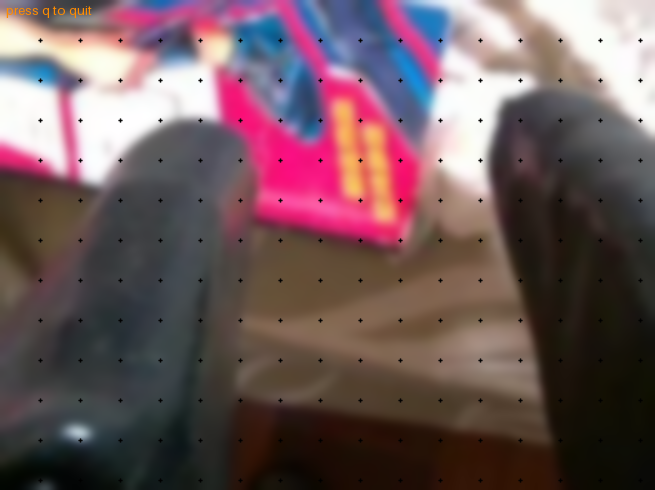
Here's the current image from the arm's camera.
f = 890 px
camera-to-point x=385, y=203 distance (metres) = 0.249
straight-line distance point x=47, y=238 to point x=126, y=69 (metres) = 0.062
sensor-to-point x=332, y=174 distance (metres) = 0.249
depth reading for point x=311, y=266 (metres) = 0.269
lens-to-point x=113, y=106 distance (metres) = 0.250
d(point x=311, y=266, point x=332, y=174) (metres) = 0.034
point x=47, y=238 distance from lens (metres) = 0.275
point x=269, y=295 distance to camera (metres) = 0.277
